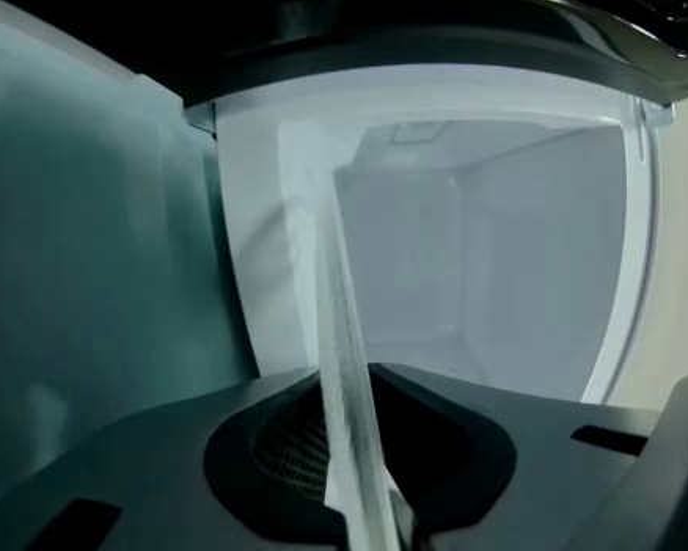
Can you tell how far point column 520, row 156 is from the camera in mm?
about 166 mm
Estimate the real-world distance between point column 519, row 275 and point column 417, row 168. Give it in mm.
about 197 mm
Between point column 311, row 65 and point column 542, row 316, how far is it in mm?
about 271 mm
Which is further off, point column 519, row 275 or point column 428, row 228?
point column 428, row 228
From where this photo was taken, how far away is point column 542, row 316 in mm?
about 193 mm
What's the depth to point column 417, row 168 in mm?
about 309 mm
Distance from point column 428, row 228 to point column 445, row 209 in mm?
about 39 mm
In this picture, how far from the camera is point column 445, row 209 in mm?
about 330 mm
